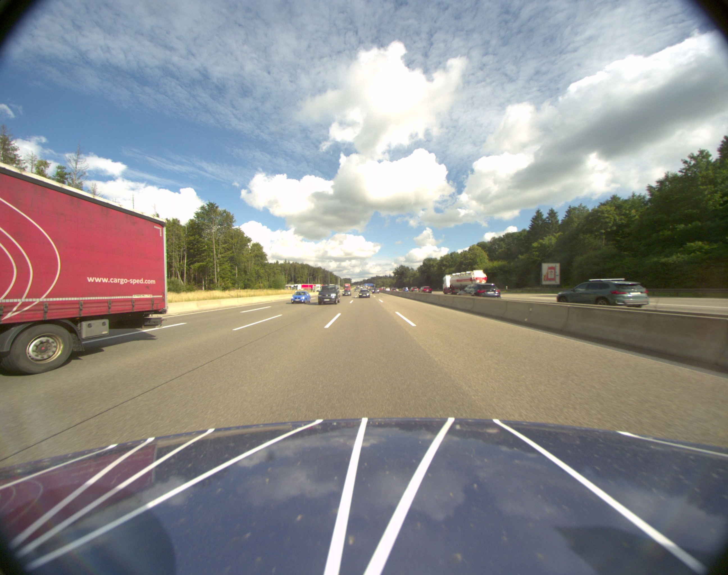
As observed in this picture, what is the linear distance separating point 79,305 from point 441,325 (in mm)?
10855

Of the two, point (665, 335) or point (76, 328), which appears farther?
point (76, 328)

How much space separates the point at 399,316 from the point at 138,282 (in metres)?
10.7

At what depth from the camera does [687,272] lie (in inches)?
1075

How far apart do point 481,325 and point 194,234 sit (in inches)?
3432

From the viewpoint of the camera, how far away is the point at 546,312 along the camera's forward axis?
29.3ft

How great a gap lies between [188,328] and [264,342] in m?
5.97

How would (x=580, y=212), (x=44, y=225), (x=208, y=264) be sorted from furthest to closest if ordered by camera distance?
(x=208, y=264), (x=580, y=212), (x=44, y=225)

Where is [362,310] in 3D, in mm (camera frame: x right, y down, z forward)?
(-212, 1457, 19015)

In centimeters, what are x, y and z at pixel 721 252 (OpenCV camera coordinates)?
(3512, -371, 2523)

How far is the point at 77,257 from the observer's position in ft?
18.8

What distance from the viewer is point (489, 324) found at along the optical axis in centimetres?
1034

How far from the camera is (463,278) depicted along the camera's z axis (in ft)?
138

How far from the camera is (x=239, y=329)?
441 inches

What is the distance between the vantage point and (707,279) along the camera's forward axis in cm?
2578

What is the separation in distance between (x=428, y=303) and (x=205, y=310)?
19.8 m

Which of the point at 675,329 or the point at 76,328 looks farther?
the point at 76,328

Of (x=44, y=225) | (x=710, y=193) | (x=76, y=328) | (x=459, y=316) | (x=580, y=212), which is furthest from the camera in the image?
(x=580, y=212)

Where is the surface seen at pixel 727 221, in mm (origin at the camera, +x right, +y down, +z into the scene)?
(38813, -7369, 27393)

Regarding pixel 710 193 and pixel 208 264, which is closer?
pixel 710 193

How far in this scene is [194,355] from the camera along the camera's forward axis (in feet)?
22.6

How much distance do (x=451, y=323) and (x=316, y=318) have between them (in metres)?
7.50

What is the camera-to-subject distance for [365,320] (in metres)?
13.1
